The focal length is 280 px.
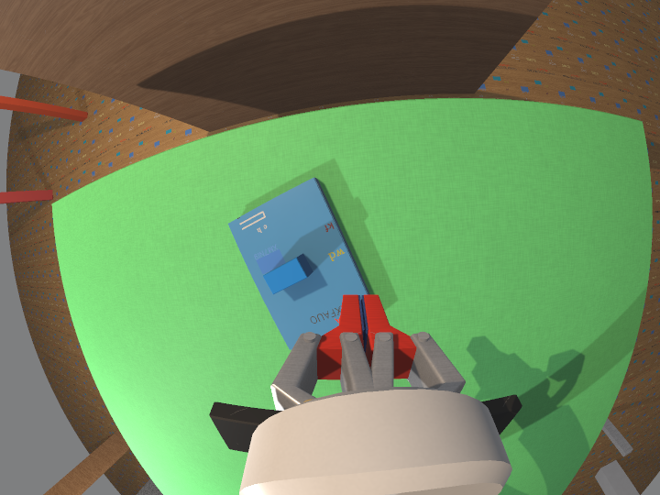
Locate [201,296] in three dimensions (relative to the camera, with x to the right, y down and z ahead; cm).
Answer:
(-17.9, 6.8, 35.2)

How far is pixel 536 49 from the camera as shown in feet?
2.649

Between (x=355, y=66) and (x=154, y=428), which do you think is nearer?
(x=154, y=428)

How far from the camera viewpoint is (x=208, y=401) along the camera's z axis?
0.385 m

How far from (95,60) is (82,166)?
157.4 cm

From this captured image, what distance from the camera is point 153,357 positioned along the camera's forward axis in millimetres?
395

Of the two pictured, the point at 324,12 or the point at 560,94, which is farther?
the point at 560,94

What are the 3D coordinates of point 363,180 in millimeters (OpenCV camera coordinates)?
(36, -73, 292)

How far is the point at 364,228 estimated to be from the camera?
30.0cm

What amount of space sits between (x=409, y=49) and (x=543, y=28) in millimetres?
1015

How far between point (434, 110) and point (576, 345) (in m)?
0.379

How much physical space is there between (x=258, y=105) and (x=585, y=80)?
5.246 feet

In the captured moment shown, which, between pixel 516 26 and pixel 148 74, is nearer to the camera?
pixel 516 26

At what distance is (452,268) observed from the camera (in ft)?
0.947

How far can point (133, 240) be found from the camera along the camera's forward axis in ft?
1.192

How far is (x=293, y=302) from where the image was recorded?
0.312 m

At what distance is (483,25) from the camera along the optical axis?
45.5cm
